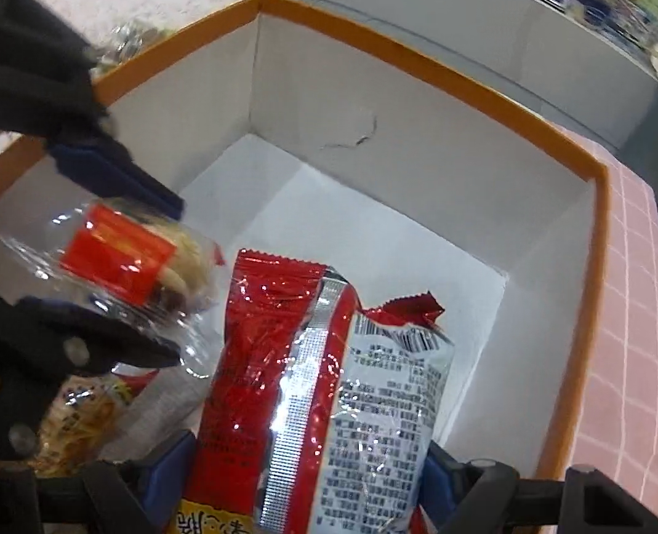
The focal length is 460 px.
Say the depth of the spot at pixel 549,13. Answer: 107.7 cm
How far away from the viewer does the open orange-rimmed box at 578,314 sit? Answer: 17.0 cm
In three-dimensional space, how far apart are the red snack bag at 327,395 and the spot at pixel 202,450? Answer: 4.1 cm
